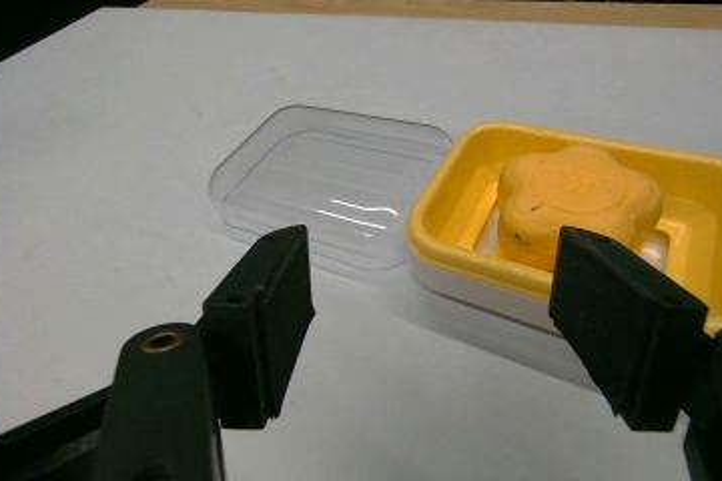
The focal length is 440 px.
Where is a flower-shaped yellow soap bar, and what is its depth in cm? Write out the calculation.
Pixel: (568, 187)
Opposite edges: (501, 219), (658, 188)
Apparent span = √((658 − 501)² + (219 − 188)²) = 160 px
True span ≈ 6.2 cm
Depth = focal length × true span ÷ apparent span = 440 × 6.2 ÷ 160 = 17.1 cm
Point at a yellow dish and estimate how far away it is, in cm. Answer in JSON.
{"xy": [712, 225], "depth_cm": 18.7}
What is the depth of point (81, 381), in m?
0.198
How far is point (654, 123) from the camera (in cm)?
26.0
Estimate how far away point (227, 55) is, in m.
0.409
